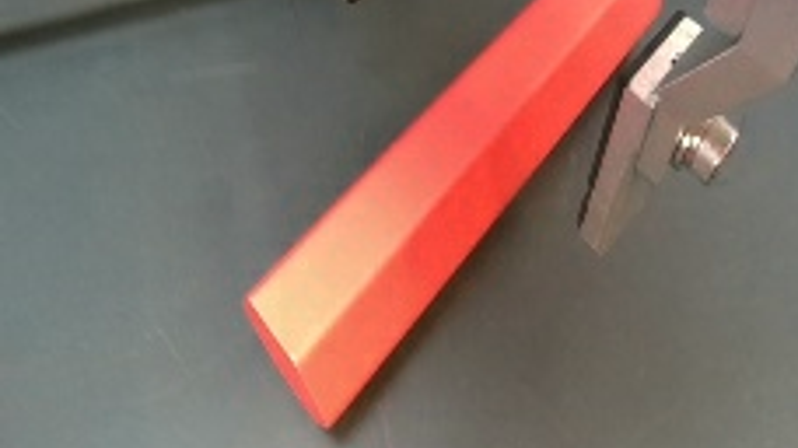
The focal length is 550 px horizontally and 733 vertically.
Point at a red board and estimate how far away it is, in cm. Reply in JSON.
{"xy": [344, 299], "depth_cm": 12.2}
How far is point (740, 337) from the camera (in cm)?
15.3
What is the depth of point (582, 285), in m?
0.158
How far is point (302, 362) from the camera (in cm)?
11.6
